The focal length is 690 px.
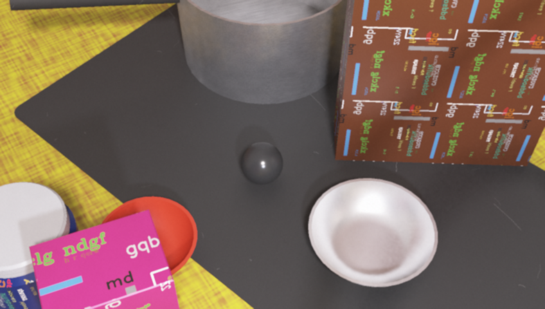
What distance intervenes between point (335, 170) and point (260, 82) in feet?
0.42

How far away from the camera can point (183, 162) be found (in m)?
0.72

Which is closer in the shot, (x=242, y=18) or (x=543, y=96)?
(x=543, y=96)

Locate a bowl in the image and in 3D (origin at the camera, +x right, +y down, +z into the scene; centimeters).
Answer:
(373, 232), at (9.7, 7.5, 66.5)

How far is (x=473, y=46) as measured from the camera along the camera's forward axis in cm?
60.1

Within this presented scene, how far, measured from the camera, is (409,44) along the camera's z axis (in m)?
0.60

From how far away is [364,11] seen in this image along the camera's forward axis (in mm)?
577

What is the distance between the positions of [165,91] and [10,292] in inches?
13.12

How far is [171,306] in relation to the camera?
1.590 ft

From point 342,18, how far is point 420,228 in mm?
242

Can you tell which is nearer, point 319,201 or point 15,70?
point 319,201

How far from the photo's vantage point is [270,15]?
34.39 inches

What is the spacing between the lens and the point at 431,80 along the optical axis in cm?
63.5

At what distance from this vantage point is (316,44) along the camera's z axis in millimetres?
732

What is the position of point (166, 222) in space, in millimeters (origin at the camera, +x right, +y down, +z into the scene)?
(-101, 65, 663)

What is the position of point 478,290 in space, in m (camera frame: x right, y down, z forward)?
(0.188, 0.123, 0.631)

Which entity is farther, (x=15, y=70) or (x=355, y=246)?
(x=15, y=70)
